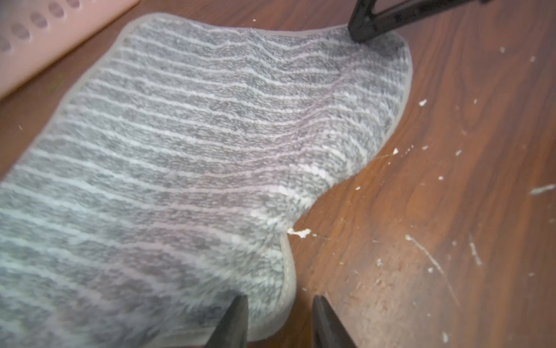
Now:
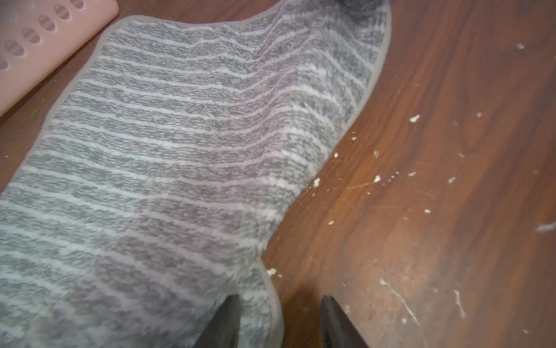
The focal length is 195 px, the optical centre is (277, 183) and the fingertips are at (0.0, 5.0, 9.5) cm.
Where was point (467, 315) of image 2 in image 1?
[482, 263]
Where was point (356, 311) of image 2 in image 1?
[387, 263]
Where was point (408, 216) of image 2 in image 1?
[425, 182]
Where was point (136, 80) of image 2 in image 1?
[159, 74]
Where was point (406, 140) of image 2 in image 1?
[417, 120]
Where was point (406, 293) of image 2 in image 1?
[429, 246]
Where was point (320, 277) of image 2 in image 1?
[352, 235]
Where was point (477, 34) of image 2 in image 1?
[468, 38]
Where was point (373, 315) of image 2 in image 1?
[403, 266]
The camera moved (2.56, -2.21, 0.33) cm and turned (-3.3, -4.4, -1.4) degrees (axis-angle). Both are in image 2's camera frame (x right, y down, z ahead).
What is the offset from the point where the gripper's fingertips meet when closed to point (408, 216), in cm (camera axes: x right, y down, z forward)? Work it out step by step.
In image 1: (425, 182)
Lens distortion: small
Without the rotation = (425, 182) rotated by (3.3, 4.4, 1.4) degrees = (450, 174)
Parallax in x = 450 - 408 = 42 px
Pixels from centre = 450 - 277 = 173 px
Depth = (focal length · move right - pixels from centre · move ahead) / parallax = (195 · 2.56 - 173 · 0.33) / 42 = (499.2 - 57.09) / 42 = 442.11 / 42 = 10.5 cm
Right of the camera ≈ 7.1 cm
Down from the camera ≈ 1.6 cm
Offset = (right, down, depth) - fingertips = (7.1, 1.6, 10.5) - (0.0, 5.0, 9.5) = (7.1, -3.4, 1.0) cm
Is that point where the fingertips would close? no
